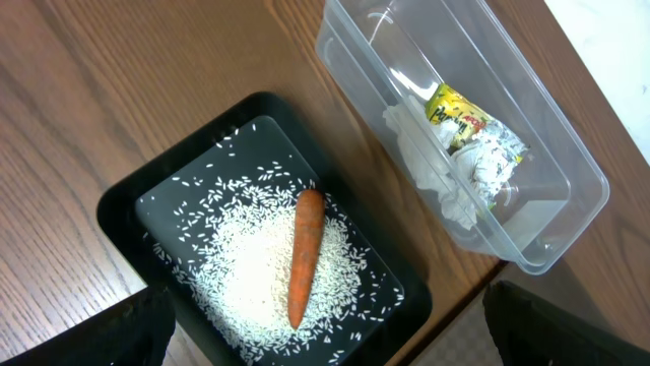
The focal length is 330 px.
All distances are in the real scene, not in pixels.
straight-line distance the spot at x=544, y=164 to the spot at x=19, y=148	507 mm
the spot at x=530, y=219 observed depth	354 mm
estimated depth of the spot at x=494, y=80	340 mm
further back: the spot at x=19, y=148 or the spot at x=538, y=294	The spot at x=538, y=294
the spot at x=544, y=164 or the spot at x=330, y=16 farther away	The spot at x=544, y=164
